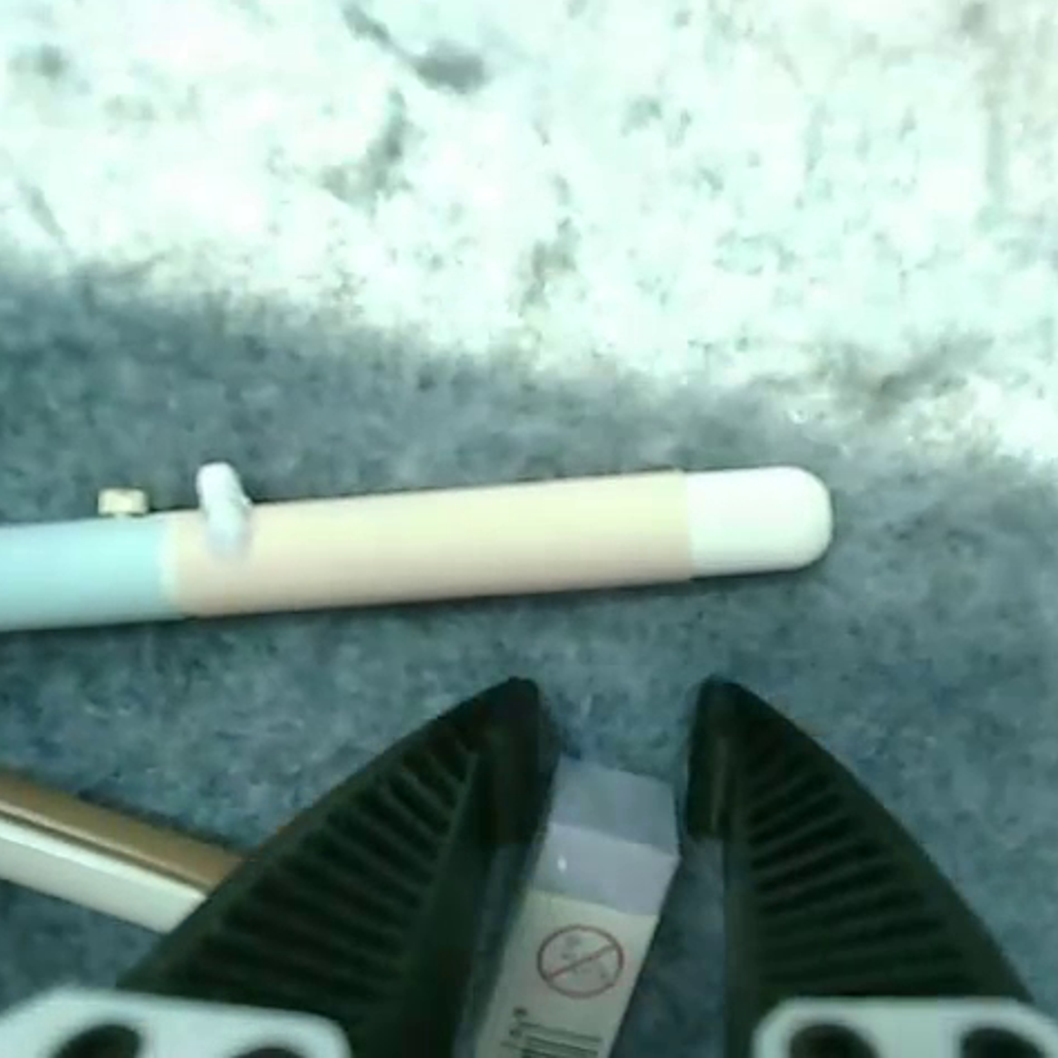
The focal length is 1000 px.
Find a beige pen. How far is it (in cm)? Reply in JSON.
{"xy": [12, 829], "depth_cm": 12.0}
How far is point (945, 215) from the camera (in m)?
0.106
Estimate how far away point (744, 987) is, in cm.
8.1
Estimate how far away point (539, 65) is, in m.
0.104
